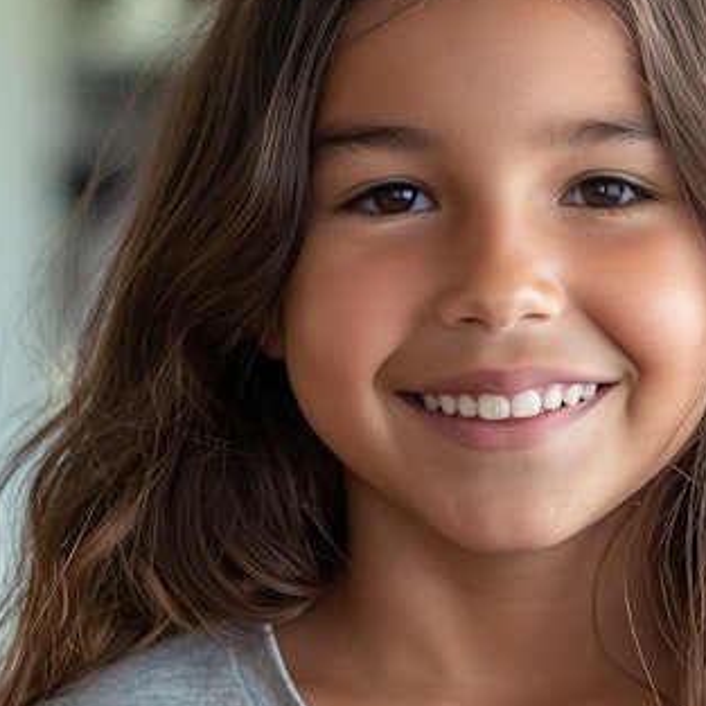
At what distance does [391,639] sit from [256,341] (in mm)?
152

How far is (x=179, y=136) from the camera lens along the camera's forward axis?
98 cm

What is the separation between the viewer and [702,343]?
0.90m

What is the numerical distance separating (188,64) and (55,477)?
0.69 feet

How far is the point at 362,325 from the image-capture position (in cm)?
87

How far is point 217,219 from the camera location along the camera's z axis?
0.93m

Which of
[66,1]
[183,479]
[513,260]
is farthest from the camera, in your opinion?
[66,1]

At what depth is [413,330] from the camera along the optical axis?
869mm

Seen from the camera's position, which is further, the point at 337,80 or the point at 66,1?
the point at 66,1

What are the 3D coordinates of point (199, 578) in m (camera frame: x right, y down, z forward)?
(-0.07, 0.11, 0.98)

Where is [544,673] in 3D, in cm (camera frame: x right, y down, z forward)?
(9, 15, 95)

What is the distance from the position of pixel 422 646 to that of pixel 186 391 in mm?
163

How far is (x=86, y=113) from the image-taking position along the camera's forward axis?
16.5 feet

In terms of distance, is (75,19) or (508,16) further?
(75,19)

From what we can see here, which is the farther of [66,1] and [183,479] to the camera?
[66,1]

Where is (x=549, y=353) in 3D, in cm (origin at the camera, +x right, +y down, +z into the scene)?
(8, 0, 86)

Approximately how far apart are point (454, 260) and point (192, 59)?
21 centimetres

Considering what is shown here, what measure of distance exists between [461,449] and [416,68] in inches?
6.4

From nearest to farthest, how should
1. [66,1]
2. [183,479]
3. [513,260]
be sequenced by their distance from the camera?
1. [513,260]
2. [183,479]
3. [66,1]

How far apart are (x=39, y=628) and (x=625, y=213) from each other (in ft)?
1.10

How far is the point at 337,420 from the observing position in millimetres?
885

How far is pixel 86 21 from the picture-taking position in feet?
17.0

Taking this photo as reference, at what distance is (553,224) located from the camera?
2.85 ft
